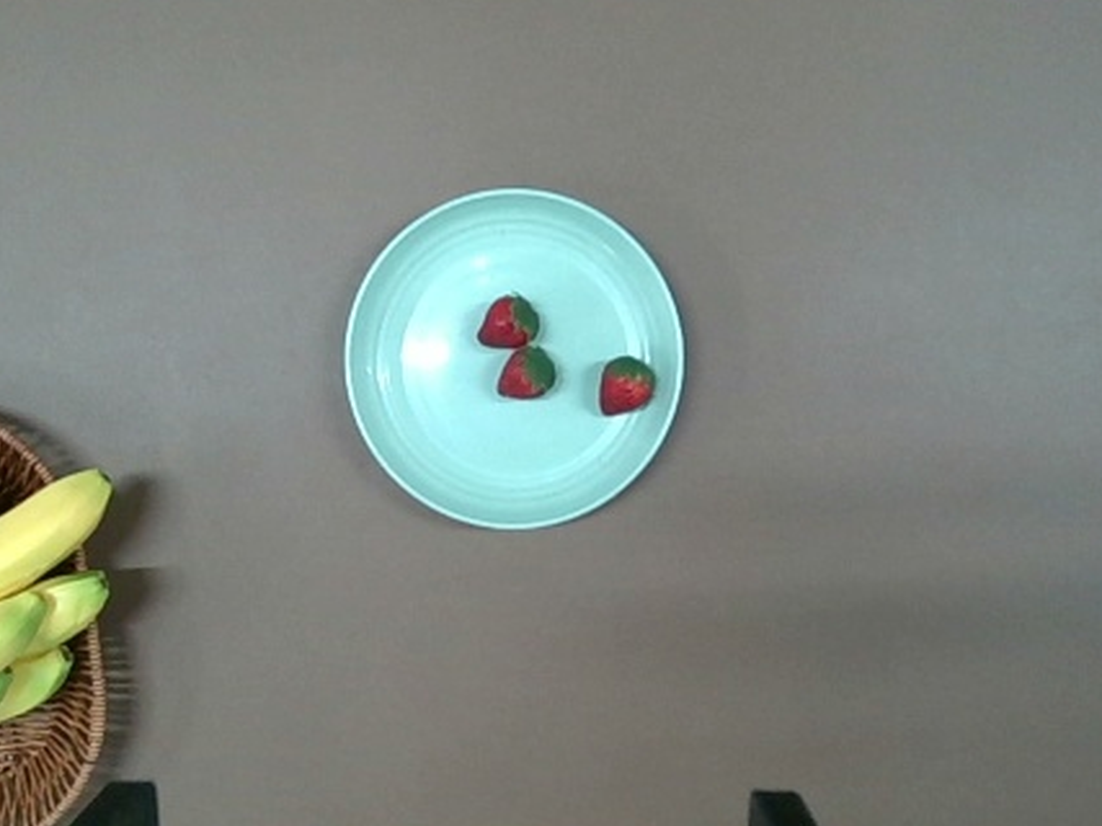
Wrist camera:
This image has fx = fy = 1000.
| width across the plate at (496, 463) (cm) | 19.9 |
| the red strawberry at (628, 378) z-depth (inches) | 22.8 |
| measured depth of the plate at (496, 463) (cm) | 60.9 |
